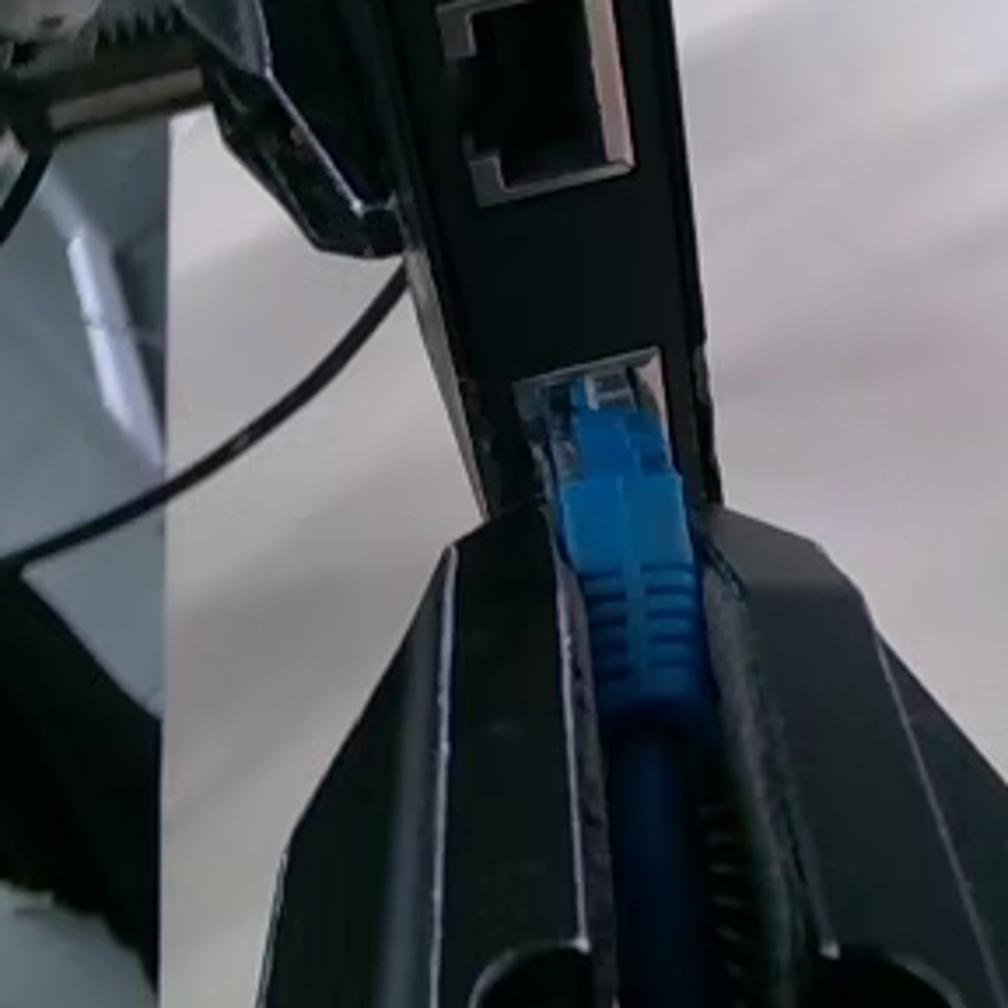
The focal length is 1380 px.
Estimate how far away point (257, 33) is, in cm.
13.2
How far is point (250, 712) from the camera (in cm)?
31.5
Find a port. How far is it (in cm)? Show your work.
Position in the image: (533, 50)
Edge pixels: (458, 104), (620, 71)
Span in pixels = sqrt((620 - 458)^2 + (104 - 71)^2) = 165 px
True span ≈ 1.2 cm
Distance = focal length * true span / span in pixels = 1380 * 1.2 / 165 = 10.0 cm
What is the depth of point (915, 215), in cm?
34.1
